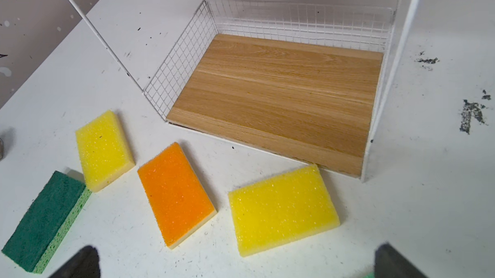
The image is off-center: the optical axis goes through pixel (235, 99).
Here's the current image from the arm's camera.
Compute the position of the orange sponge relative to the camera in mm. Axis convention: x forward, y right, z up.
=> (356, -74, -121)
